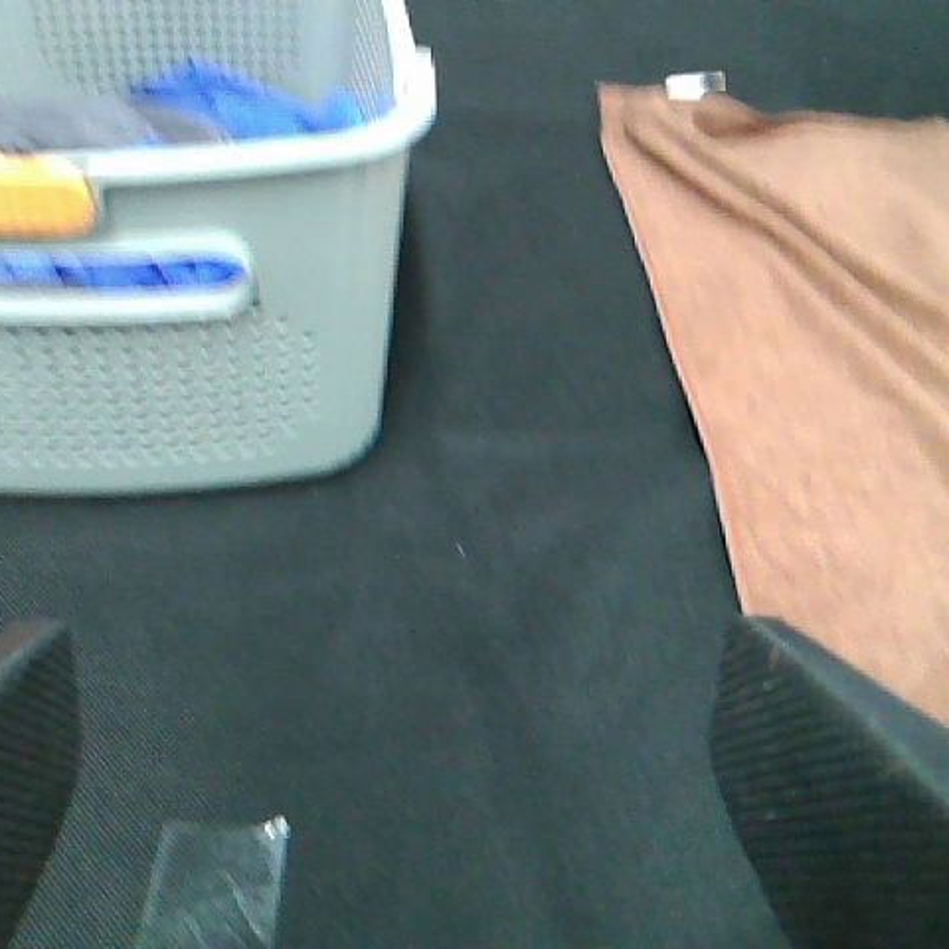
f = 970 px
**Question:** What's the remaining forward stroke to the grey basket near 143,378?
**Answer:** 29 cm forward.

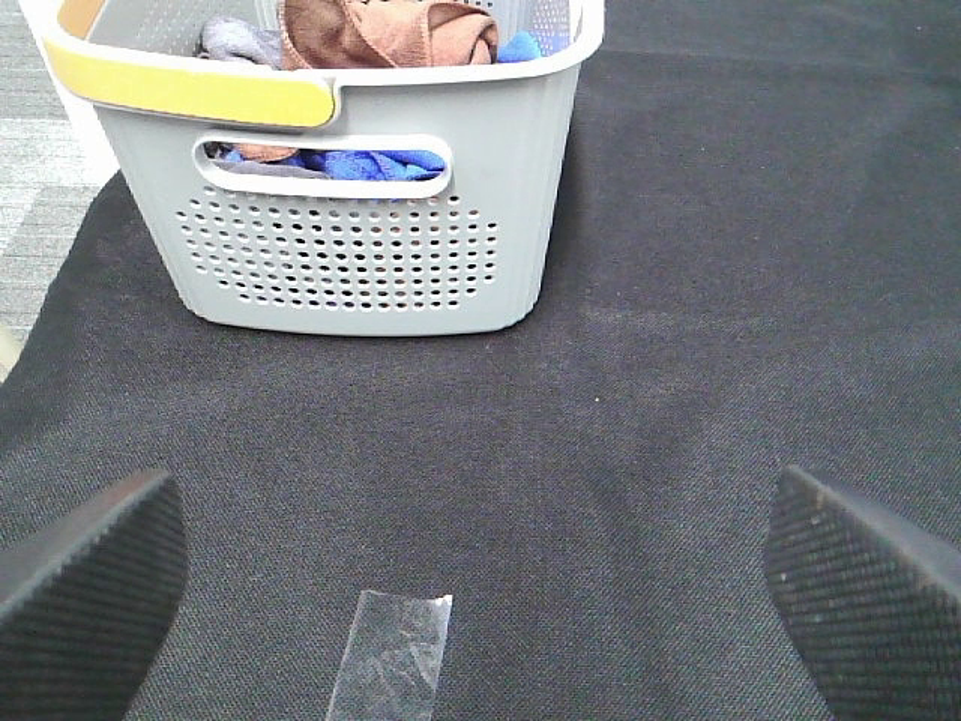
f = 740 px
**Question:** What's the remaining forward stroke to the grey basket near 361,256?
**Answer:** 30 cm forward.

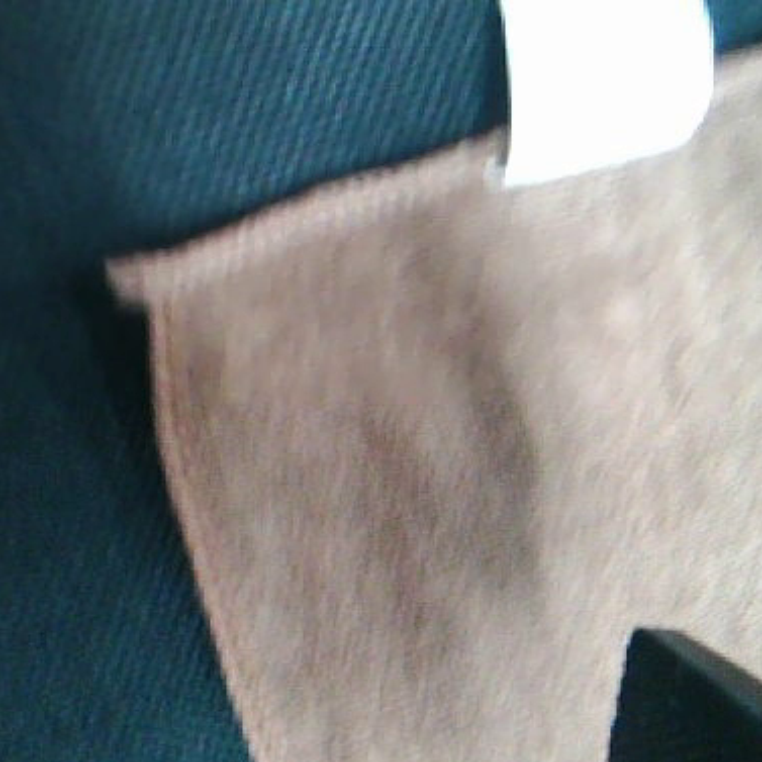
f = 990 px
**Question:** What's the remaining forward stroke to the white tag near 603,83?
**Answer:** 5 cm forward.

